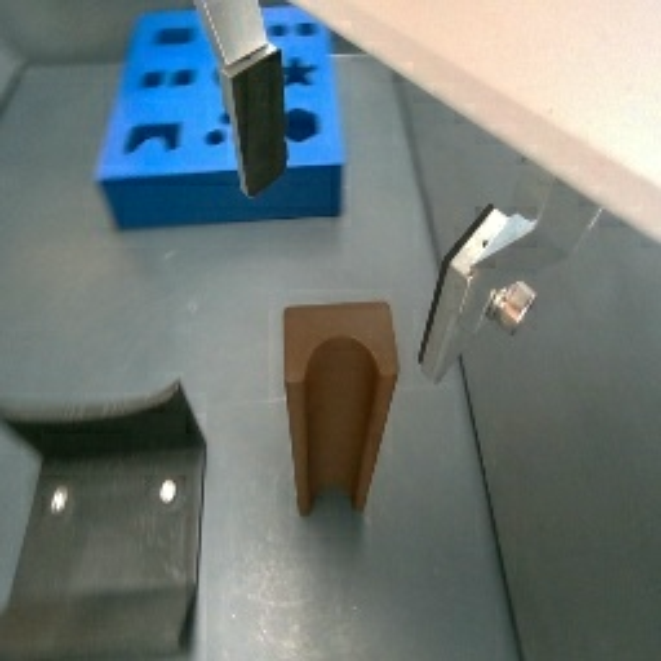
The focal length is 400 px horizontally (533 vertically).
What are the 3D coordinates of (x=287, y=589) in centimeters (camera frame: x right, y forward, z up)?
(-2.3, 26.6, -12.9)

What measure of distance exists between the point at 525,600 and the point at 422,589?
2.50 inches

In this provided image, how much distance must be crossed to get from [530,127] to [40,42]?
0.649 metres

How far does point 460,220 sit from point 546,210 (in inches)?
11.90

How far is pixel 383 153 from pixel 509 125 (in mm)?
403

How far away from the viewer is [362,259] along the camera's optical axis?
0.388m

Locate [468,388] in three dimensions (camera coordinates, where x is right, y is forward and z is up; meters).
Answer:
(0.117, 0.322, -0.035)

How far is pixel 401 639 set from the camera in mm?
254

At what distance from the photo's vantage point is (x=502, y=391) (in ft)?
0.981

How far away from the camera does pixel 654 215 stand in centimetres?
6.3

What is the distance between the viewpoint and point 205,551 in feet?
0.905

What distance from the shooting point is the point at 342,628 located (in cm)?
25.7

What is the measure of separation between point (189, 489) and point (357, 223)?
245 millimetres

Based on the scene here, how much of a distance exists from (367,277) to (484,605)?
8.59 inches

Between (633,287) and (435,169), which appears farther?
(435,169)

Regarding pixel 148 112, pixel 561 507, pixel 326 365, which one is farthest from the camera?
pixel 148 112

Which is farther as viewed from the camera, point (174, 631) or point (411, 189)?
point (411, 189)

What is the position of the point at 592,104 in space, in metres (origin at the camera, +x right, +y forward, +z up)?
(0.043, 0.064, 0.027)

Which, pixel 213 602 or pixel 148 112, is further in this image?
pixel 148 112

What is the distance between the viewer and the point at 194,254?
39.1cm

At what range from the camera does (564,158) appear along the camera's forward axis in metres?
0.069

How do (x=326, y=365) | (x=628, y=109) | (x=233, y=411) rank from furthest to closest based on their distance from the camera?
(x=233, y=411), (x=326, y=365), (x=628, y=109)

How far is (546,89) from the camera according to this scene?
0.067 m
